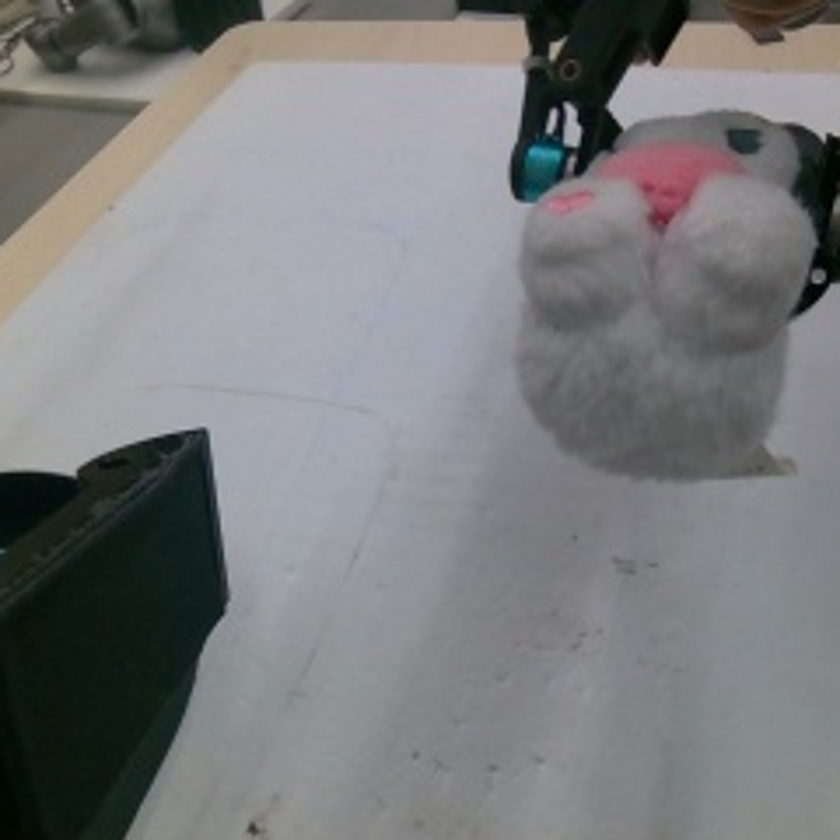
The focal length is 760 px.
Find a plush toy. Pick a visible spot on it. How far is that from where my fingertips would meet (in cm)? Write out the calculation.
Where the fingertips would meet: at (577, 462), depth ≈ 11.2 cm
Plush toy: at (670, 239), depth ≈ 11.6 cm
Forward = object depth − fingertip depth = 11.6 − 11.2 = 0.4 cm
Right of the fingertips ≈ 1.5 cm
Down from the fingertips ≈ -3.4 cm
Distance = √(forward² + right² + down²) = √(0.4² + 1.5² + (-3.4)²) = 3.7 cm
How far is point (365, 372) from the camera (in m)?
0.349
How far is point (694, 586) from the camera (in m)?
0.266
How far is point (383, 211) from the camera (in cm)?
43.2
